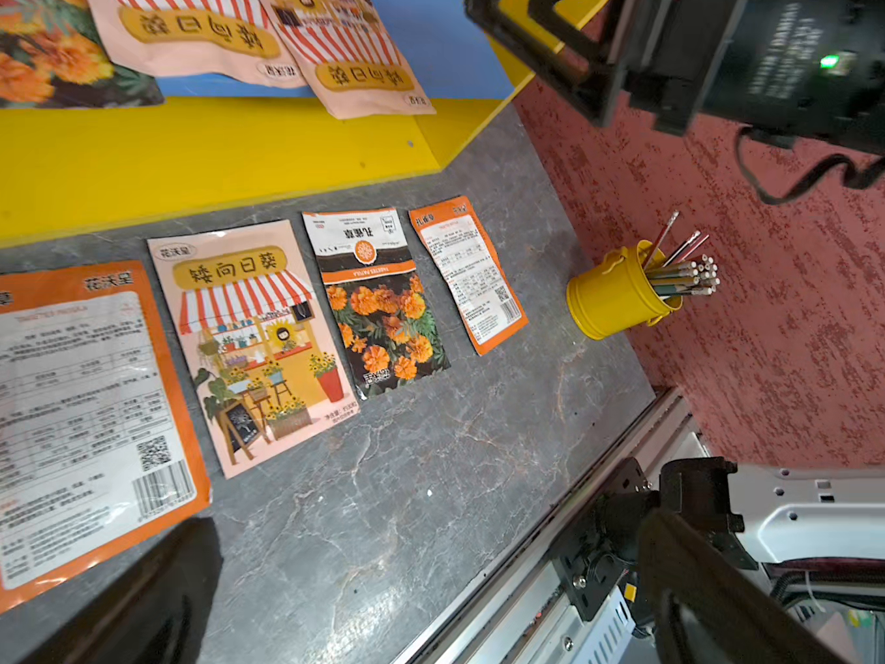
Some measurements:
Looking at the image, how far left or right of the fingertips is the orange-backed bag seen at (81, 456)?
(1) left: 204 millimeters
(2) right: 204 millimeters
(1)
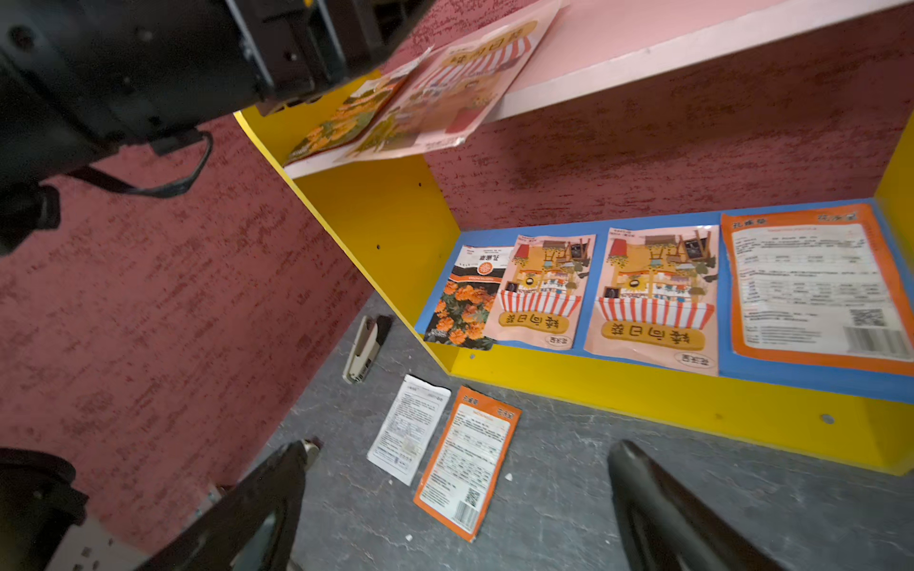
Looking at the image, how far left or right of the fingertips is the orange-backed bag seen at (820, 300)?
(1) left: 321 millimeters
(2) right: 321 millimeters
(2)
